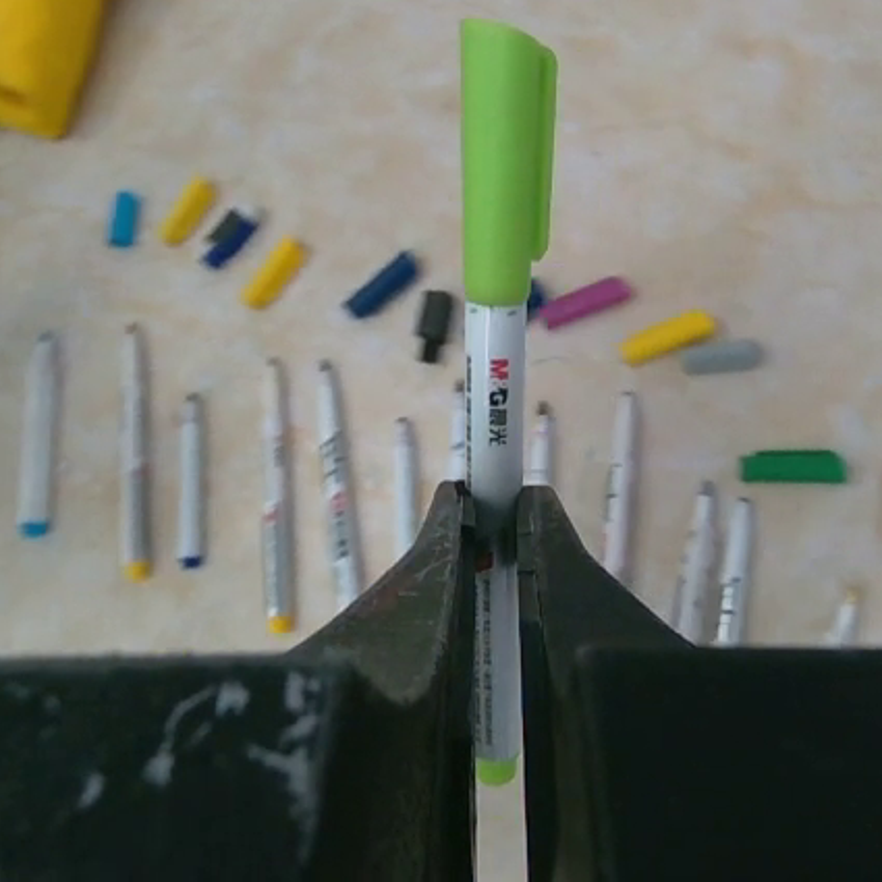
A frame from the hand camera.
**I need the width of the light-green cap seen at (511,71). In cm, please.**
1.3 cm

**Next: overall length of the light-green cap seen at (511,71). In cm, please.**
4.1 cm

